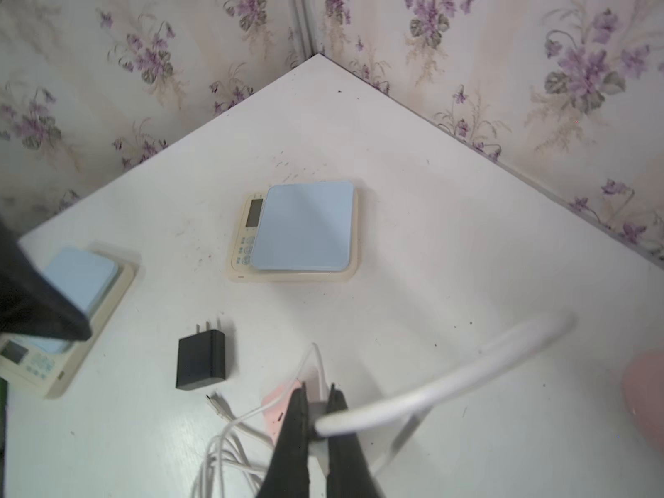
Query: So how far away from us is the surface at (x=429, y=313) in this picture?
Result: around 31.8 cm
Query: Estimate how far from the lens the surface at (x=316, y=69) is.
Result: around 59.2 cm
Query: Tell me whether the surface at (x=255, y=235) is closer to the camera than the surface at (x=335, y=413). Yes or no?
Result: no
Query: Depth estimate for the surface at (x=76, y=277), please.
Result: around 37.4 cm
